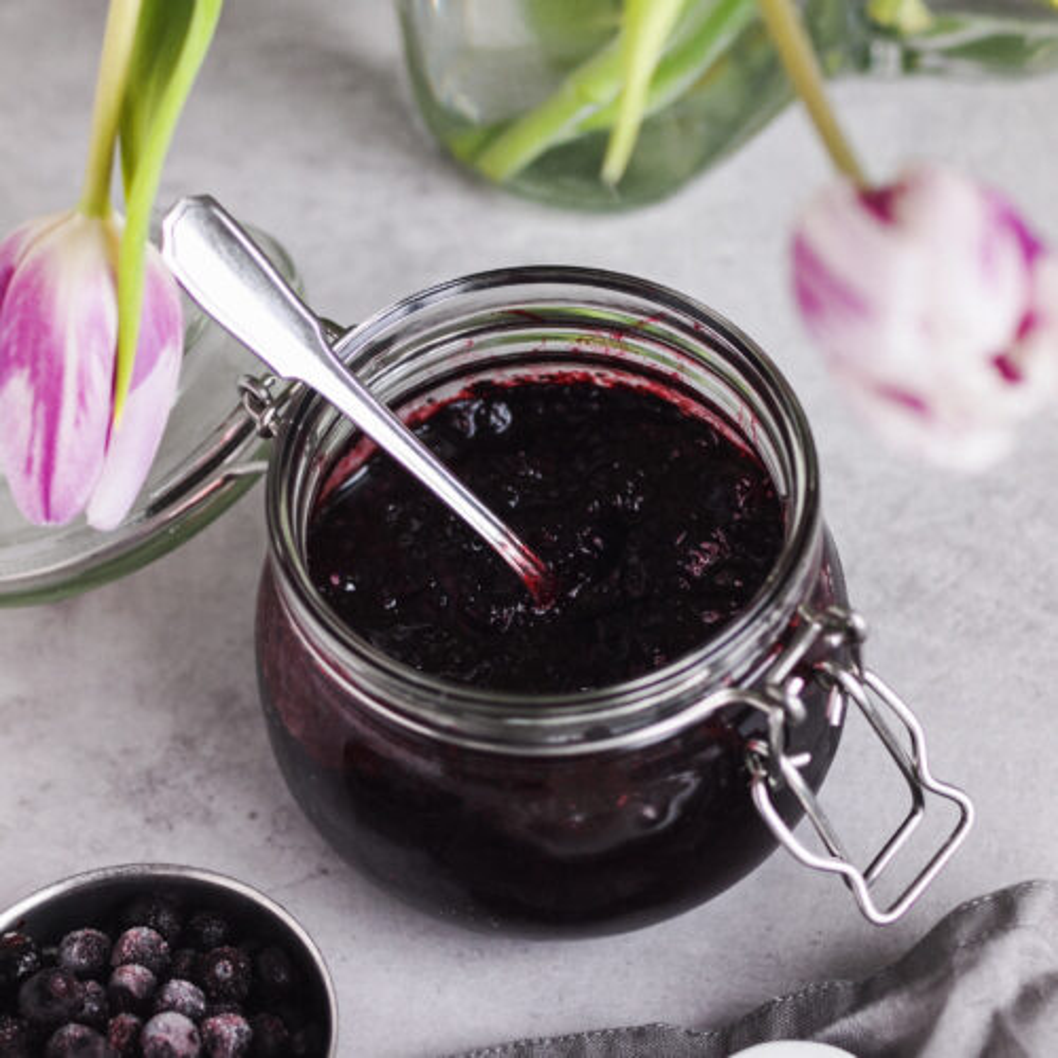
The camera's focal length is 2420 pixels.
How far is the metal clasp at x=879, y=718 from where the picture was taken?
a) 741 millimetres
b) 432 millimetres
b)
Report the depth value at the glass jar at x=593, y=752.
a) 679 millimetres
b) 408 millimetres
b)
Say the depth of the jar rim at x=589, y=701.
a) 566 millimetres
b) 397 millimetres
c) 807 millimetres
b)
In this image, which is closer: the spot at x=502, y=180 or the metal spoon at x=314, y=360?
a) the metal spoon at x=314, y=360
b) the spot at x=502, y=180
a)
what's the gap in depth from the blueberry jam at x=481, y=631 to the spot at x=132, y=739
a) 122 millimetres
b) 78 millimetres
b)
